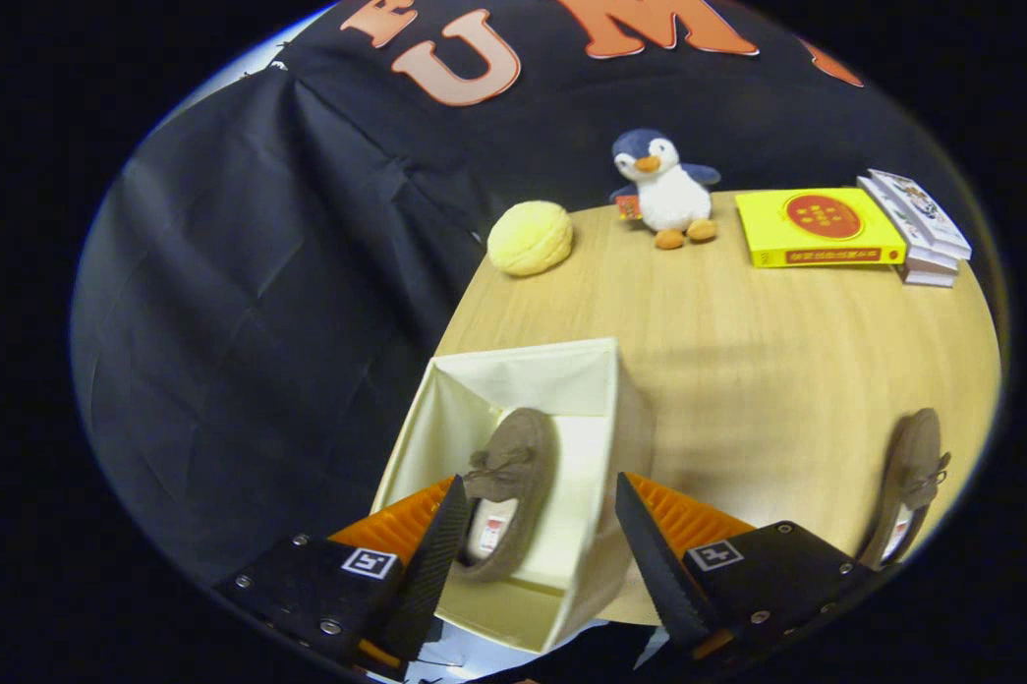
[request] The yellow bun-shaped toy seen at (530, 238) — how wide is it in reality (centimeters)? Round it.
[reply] 16 cm wide.
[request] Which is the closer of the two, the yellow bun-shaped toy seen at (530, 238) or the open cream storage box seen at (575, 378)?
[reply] The open cream storage box is the nearer one.
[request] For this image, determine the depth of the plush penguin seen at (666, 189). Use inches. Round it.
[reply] I'd estimate 17 in.
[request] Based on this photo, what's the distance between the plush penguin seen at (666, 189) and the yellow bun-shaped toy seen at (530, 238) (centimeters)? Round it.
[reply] About 25 cm, straight-line.
